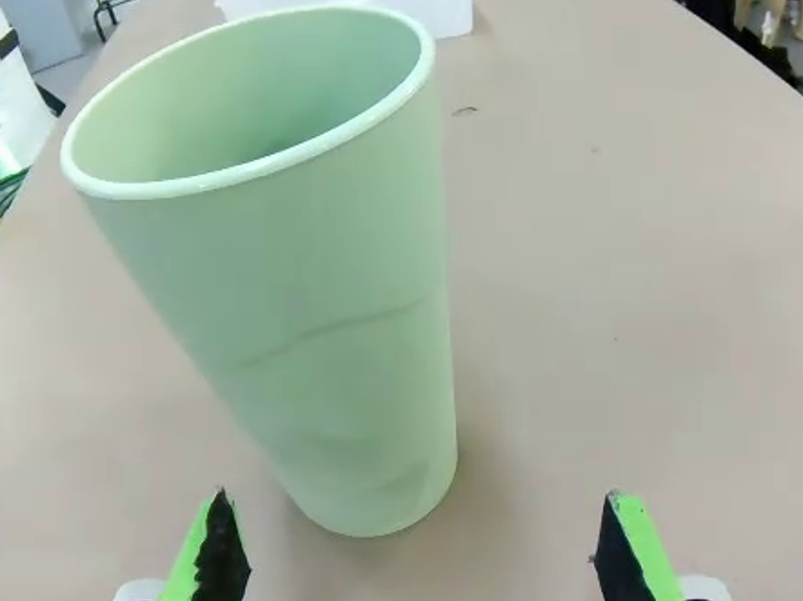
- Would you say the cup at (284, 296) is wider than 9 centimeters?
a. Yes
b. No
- b
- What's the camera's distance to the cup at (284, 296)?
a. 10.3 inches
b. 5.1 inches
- b
